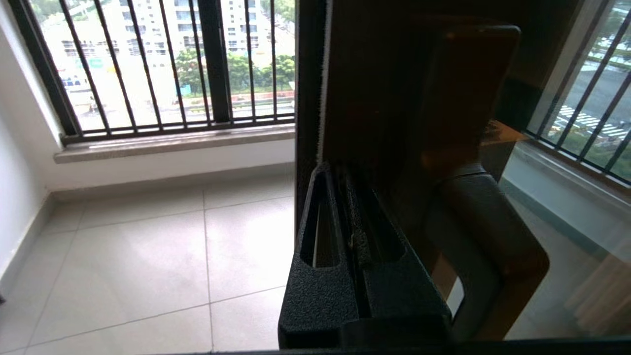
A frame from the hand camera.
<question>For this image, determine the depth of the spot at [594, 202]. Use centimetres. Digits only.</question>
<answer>159.0</answer>
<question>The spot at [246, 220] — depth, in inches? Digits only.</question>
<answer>62.1</answer>
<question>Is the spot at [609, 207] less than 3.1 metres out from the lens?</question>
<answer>Yes.</answer>
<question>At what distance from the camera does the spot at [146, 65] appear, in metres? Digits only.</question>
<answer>1.498</answer>
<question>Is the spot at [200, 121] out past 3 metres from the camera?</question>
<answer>No.</answer>
